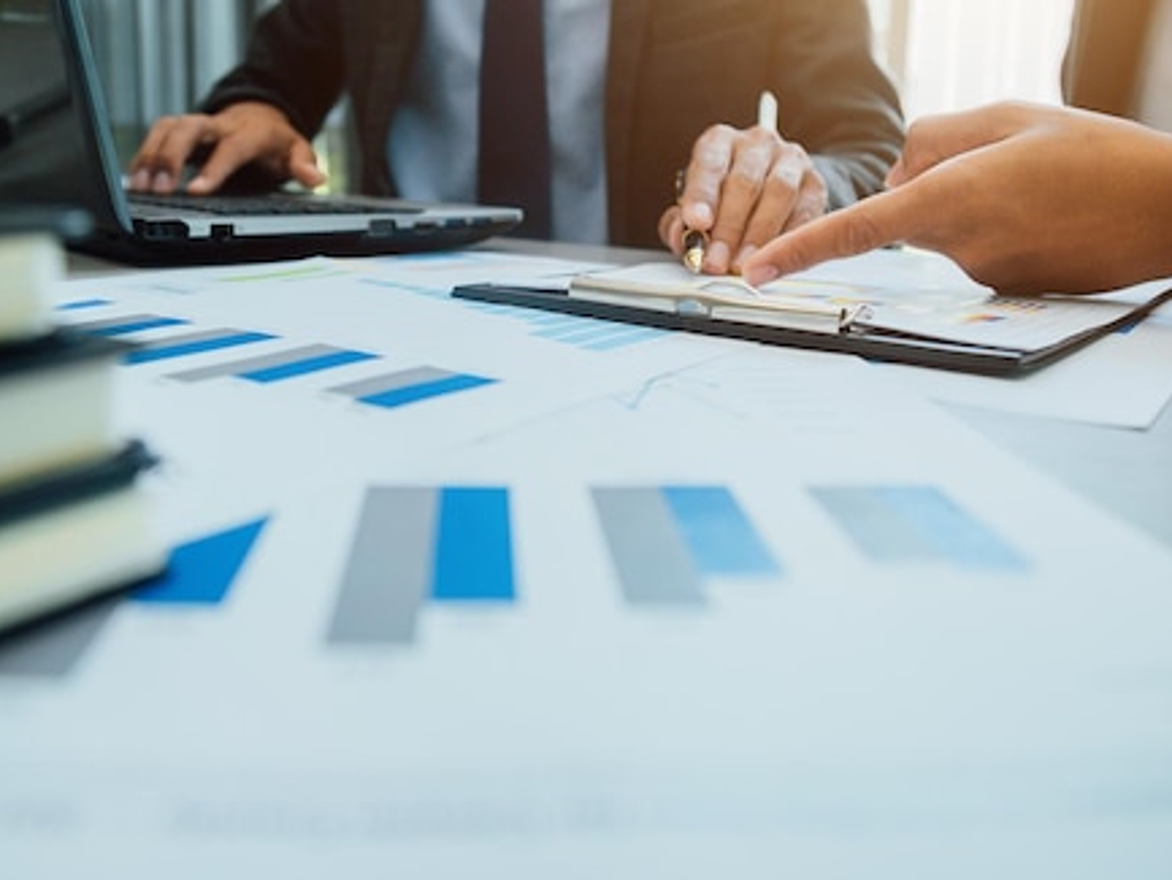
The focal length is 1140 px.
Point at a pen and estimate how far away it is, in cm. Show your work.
Position in the image: (680, 188)
Edge pixels: (686, 269), (772, 96)
Size in pixels = sqrt((772 - 686)^2 + (269 - 96)^2) = 193 px
True size ≈ 11.2 cm
Depth = focal length * true size / size in pixels = 1140 * 11.2 / 193 = 66.2 cm
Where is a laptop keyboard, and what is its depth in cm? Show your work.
Position in the image: (266, 204)
Edge pixels: (131, 199), (407, 207)
Size in pixels = sqrt((407 - 131)^2 + (207 - 199)^2) = 276 px
True size ≈ 19.0 cm
Depth = focal length * true size / size in pixels = 1140 * 19.0 / 276 = 78.5 cm
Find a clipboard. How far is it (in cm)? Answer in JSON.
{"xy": [848, 326], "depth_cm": 47.7}
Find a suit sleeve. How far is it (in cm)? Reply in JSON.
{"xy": [835, 50], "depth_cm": 109.9}
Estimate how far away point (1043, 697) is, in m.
0.25
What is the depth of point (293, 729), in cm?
24.4
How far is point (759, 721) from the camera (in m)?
0.25
